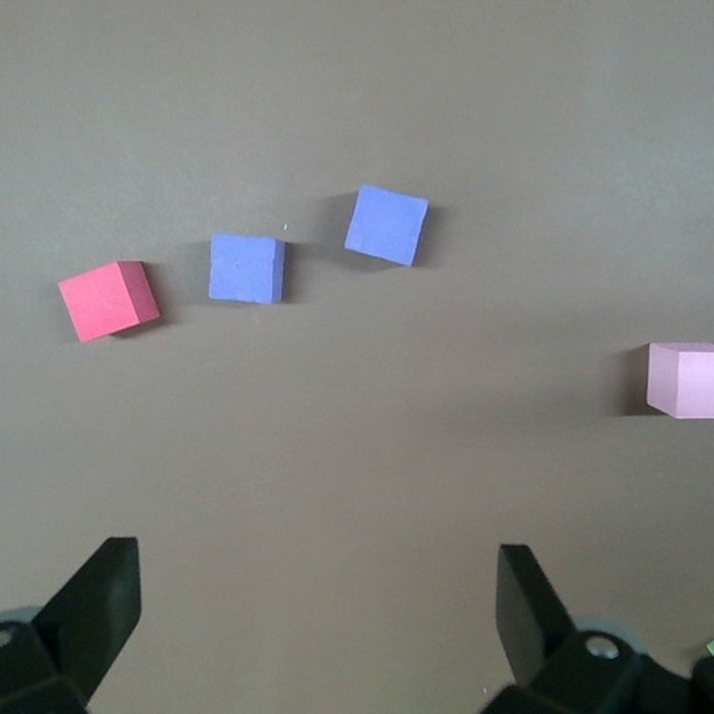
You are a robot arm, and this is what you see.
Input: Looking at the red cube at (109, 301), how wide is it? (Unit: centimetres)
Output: around 7.8 centimetres
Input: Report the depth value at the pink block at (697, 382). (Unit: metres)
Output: around 0.551 metres
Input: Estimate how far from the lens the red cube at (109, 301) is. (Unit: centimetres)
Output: around 55.7 centimetres
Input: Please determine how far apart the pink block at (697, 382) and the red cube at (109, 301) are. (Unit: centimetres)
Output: around 54.2 centimetres
